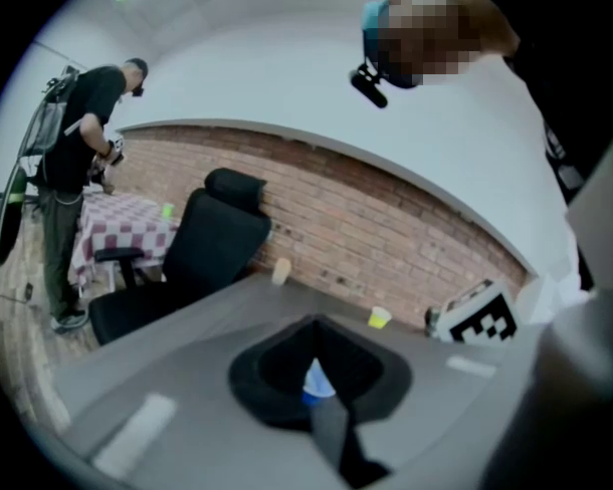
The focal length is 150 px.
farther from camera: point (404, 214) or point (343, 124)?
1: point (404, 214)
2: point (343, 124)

1

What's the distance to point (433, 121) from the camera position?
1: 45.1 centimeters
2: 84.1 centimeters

1

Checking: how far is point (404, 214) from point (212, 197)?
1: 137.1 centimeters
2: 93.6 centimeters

2

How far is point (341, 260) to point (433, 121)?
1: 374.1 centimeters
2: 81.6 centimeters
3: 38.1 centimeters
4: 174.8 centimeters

2

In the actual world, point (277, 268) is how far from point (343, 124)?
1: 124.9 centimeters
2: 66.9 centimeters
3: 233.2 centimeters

2

